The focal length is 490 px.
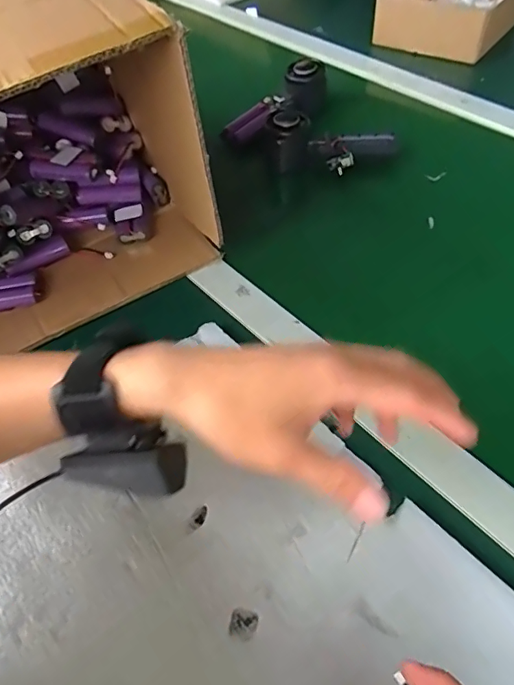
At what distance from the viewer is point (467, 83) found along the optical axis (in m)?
0.710

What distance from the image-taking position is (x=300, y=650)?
0.293 meters

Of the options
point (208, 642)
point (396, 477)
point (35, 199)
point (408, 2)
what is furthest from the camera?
point (408, 2)

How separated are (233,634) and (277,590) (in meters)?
0.037

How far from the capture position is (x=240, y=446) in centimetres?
23.7

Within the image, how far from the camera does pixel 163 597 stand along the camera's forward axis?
0.317 m

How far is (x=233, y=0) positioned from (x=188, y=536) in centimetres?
101.0

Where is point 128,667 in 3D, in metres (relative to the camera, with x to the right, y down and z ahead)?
(-0.078, 0.197, 0.293)

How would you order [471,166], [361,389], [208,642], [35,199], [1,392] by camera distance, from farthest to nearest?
1. [471,166]
2. [35,199]
3. [208,642]
4. [1,392]
5. [361,389]

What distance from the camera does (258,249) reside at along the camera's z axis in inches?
24.56

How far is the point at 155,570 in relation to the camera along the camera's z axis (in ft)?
1.072

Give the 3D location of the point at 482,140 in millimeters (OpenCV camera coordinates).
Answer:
(276, -247, 616)

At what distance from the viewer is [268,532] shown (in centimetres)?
33.5

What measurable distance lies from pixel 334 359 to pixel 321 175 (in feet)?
1.365

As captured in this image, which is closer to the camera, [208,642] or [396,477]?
[208,642]

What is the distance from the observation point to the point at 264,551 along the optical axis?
0.329 meters

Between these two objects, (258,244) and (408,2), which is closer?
(258,244)

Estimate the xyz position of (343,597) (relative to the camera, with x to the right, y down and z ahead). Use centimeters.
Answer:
(5.5, 16.1, 30.8)

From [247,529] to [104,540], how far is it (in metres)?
0.100

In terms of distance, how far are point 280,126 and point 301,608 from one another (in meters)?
0.501

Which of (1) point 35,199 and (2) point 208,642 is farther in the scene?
(1) point 35,199

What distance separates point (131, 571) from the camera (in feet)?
1.067
